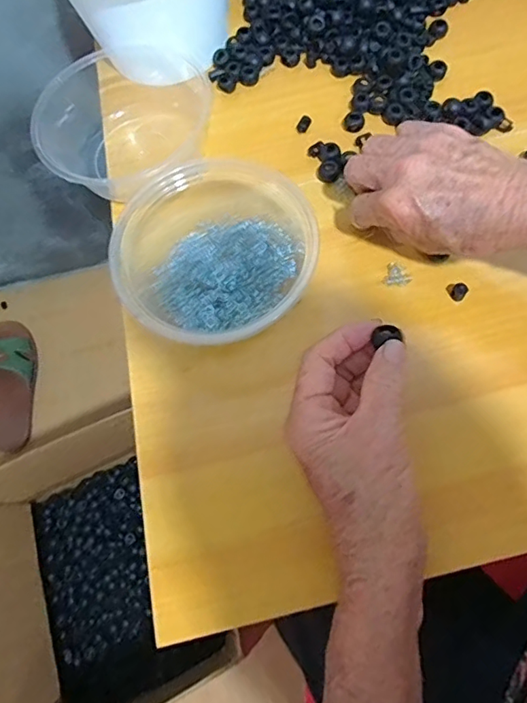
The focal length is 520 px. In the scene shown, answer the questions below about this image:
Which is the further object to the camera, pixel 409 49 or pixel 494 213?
pixel 409 49

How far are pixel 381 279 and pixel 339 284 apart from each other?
0.103ft

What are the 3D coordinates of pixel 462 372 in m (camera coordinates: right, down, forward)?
(0.138, 0.014, 0.358)

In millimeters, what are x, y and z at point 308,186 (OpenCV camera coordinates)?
(38, -138, 420)

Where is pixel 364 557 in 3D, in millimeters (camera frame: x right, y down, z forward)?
(49, 98, 262)

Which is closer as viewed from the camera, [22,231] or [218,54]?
[218,54]

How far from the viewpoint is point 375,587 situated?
258 millimetres

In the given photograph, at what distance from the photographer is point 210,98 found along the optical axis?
460 millimetres

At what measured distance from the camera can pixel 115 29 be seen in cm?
41.4

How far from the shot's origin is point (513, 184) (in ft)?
0.96

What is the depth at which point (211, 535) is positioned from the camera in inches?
13.50

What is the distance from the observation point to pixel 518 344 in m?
0.36

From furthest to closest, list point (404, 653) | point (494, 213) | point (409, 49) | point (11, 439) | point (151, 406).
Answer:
point (11, 439) > point (409, 49) > point (151, 406) > point (494, 213) > point (404, 653)

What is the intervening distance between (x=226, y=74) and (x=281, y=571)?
41.3 cm

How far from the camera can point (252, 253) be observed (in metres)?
0.38

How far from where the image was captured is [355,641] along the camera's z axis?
258mm

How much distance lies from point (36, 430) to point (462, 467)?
0.74m

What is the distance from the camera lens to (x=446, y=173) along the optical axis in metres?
0.30

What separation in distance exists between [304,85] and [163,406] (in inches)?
12.48

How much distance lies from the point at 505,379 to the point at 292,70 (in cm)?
33.6

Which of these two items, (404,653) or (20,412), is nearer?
(404,653)

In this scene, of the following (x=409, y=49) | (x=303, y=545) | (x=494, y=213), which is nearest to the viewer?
(x=494, y=213)

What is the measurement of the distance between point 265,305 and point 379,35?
0.947 feet
